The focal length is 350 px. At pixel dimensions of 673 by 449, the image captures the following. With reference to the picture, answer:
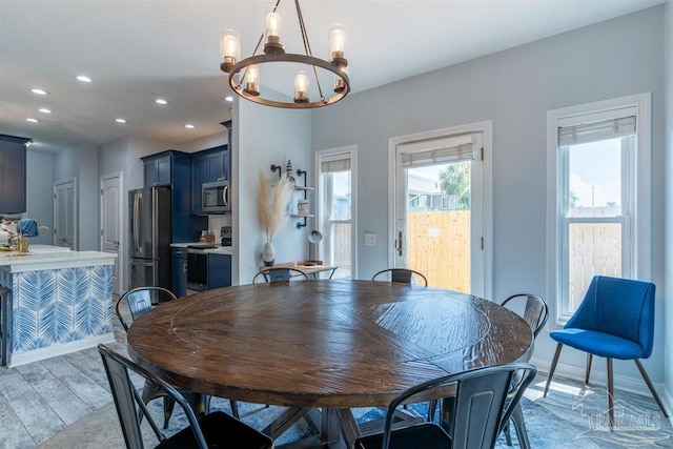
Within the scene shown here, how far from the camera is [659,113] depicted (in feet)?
7.97

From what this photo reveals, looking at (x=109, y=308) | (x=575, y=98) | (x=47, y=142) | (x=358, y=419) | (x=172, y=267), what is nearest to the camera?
(x=358, y=419)

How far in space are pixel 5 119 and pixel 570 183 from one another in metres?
6.97

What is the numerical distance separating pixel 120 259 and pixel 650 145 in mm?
6836

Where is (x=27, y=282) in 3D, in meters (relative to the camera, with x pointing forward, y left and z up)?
(3.10, 2.74, -0.51)

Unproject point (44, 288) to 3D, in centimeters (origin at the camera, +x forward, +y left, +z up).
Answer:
(321, 268, -59)

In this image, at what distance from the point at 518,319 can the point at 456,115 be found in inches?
89.7

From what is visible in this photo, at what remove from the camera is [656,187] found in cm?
244

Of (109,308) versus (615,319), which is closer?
(615,319)

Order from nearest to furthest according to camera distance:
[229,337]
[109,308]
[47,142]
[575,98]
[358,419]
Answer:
[229,337], [358,419], [575,98], [109,308], [47,142]

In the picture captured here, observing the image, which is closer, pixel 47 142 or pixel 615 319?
pixel 615 319

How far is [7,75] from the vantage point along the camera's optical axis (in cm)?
349

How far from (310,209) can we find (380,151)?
1154 millimetres

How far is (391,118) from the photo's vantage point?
12.4 feet

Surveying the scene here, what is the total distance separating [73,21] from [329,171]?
2.68 meters

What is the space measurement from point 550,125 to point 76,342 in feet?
15.5

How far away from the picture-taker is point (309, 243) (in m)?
4.47

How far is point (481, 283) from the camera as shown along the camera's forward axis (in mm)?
3213

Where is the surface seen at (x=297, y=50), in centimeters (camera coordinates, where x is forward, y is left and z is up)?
(307, 35, 152)

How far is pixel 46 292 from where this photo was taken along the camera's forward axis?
127 inches

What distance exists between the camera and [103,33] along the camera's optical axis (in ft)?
8.98

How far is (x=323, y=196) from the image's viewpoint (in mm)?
4379

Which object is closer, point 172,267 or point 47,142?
point 172,267
